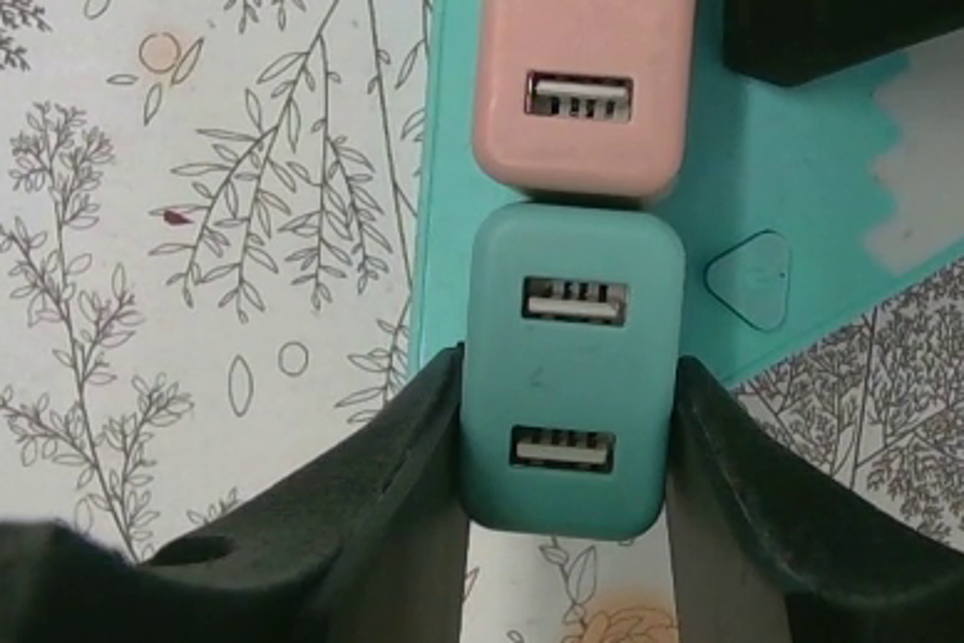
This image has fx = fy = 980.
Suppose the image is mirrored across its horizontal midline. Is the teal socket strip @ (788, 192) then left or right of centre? Right.
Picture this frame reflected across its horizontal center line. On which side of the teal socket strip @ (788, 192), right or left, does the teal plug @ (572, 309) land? Left.
